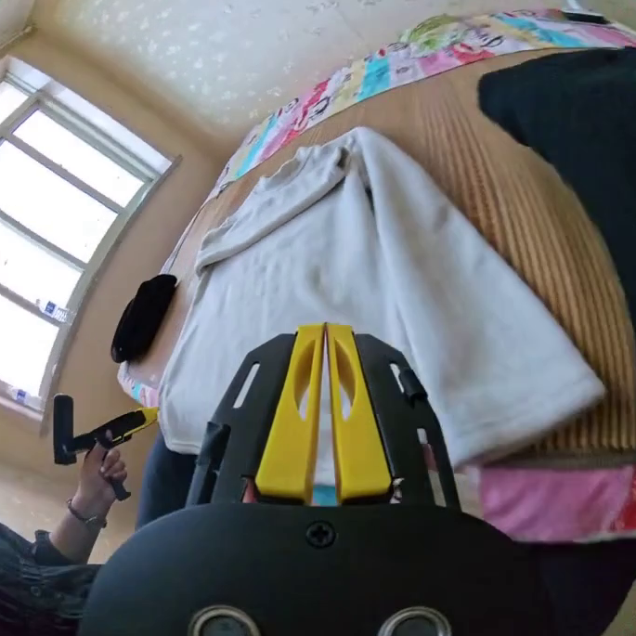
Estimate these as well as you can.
The distance from the surface at (389, 127) to the surface at (184, 220) is 1432 mm.
The distance from the camera to the surface at (184, 220) is 1447 mm.
The depth at the surface at (472, 444) is 135 mm.
Ranking the surface at (191, 369) and the surface at (285, 454) by depth, the farther comes out as the surface at (191, 369).
The surface at (242, 112) lies at roughly 1308 mm from the camera.
The 3D distance between the surface at (191, 369) and the surface at (282, 227) comes to 286 mm.
Seen from the camera, the surface at (282, 227) lies at a depth of 425 mm.
